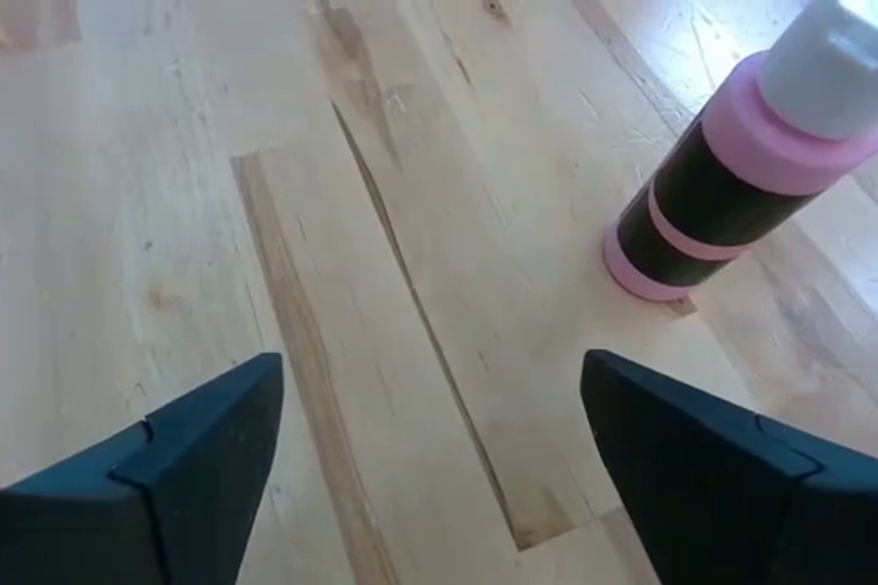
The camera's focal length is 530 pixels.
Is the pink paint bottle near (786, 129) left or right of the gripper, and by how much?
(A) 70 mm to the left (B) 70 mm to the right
(B) 70 mm to the right
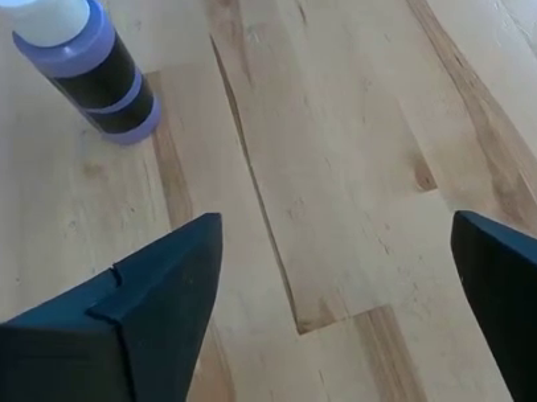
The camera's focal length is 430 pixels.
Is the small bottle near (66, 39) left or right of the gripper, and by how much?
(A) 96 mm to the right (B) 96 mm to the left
(B) 96 mm to the left
